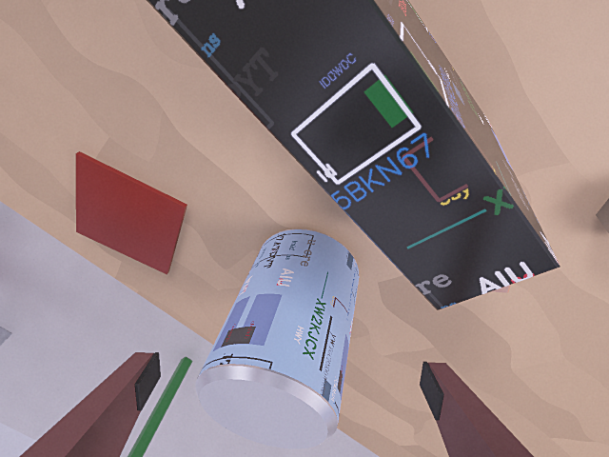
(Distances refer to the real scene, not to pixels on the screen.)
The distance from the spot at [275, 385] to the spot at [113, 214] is 0.19 m.
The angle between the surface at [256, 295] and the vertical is 0 deg.
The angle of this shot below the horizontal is 50 deg.
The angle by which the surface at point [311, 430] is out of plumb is 90 deg.
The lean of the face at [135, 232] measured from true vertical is 90 deg.
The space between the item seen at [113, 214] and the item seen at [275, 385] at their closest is 0.06 m.
